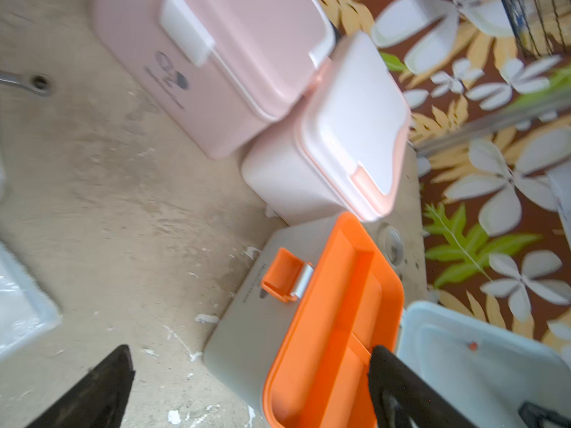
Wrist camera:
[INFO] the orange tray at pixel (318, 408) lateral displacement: 64 mm right
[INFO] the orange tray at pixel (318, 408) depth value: 239 mm
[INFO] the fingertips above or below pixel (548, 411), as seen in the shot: above
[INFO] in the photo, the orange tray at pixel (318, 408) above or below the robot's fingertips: below
